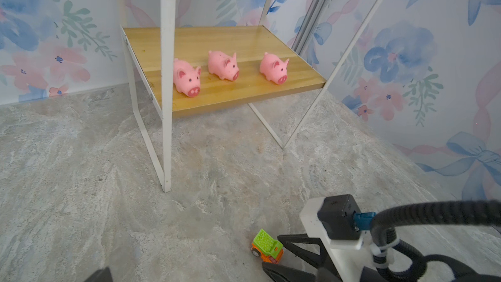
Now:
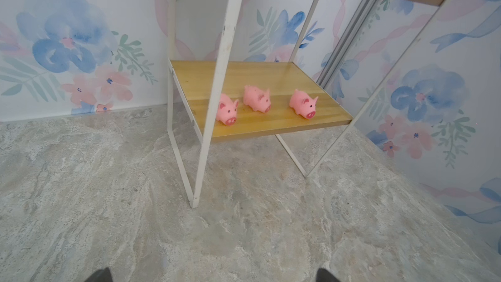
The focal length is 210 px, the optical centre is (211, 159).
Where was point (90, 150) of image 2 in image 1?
[44, 140]
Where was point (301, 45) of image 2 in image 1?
[273, 8]
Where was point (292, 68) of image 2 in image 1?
[263, 31]
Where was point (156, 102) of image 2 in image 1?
[120, 81]
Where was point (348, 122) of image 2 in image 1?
[322, 86]
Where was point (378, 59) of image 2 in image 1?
[351, 20]
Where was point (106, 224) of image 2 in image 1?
[68, 220]
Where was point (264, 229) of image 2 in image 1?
[242, 206]
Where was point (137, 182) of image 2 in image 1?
[101, 171]
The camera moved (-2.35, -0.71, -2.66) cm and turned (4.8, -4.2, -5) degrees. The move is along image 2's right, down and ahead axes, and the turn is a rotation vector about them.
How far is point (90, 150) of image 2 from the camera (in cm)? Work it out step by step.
Same point in image 1: (44, 140)
Lens distortion: small
Without the rotation = (44, 140) rotated by (-4.8, 4.2, 5) degrees = (70, 145)
Parallax in x = 70 - 90 = -20 px
Pixels from centre = 70 - 211 = -141 px
Depth = (focal length * move right - pixels from centre * move ahead) / parallax = (210 * (-2.35) - (-141) * (-2.66)) / (-20) = (-493.5 - 375.06) / (-20) = -868.56 / (-20) = 43.4 cm
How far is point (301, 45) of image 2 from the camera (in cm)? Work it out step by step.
Same point in image 1: (273, 8)
Lens distortion: small, but non-square pixels can throw off triangulation
Depth by eye ≈ 66.8 cm
